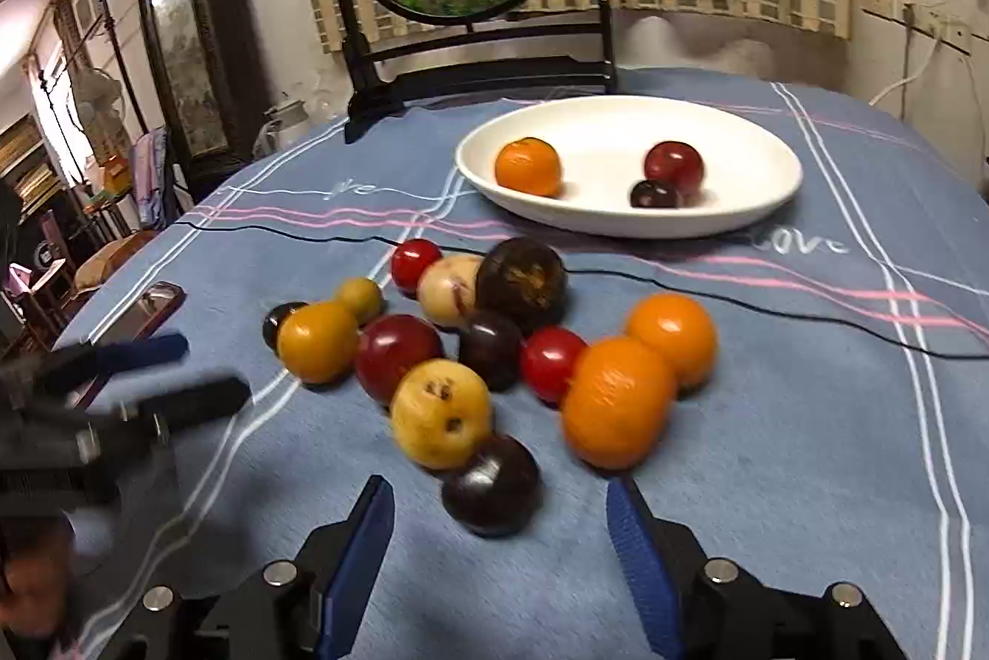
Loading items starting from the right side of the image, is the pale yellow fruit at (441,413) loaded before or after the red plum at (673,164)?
after
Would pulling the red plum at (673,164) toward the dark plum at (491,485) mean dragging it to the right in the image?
no
